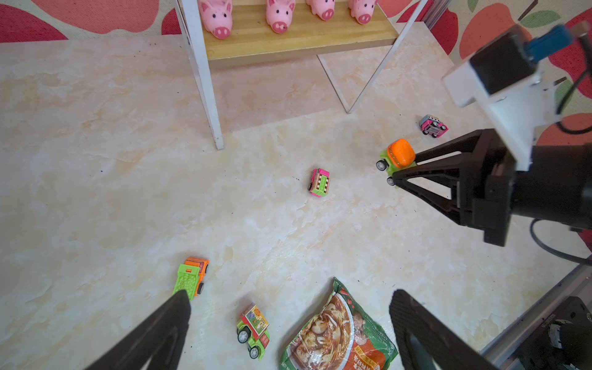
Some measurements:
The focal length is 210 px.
**Question:** which one is more distant the surface at column 171, row 170 or the dump truck located at column 192, row 275
[A] the dump truck located at column 192, row 275
[B] the surface at column 171, row 170
**Answer:** [B] the surface at column 171, row 170

**Question:** Does the surface at column 485, row 35 lie beyond 1 m of the camera?
[A] Yes
[B] No
**Answer:** [B] No

**Question:** In this picture, how far from the camera is the surface at column 57, row 56?
[A] 0.36 m
[B] 0.64 m
**Answer:** [A] 0.36 m

**Question:** Which is the far one, the surface at column 109, row 250 or the surface at column 535, row 45?
[A] the surface at column 535, row 45
[B] the surface at column 109, row 250
**Answer:** [B] the surface at column 109, row 250

**Question:** distance camera the surface at column 101, row 290
[A] 0.53 m
[B] 0.26 m
**Answer:** [B] 0.26 m

**Question:** How far does the camera sit from the surface at column 263, row 49?
[A] 0.14 m
[B] 0.24 m
**Answer:** [B] 0.24 m

**Question:** Quick check: how far is the surface at column 109, row 250 from the dump truck located at column 192, row 275?
[A] 0.06 m
[B] 0.08 m
[C] 0.12 m
[D] 0.18 m
**Answer:** [C] 0.12 m

**Question:** How far is the surface at column 101, row 290 to the surface at column 171, row 170?
[A] 0.25 m
[B] 0.17 m
**Answer:** [B] 0.17 m

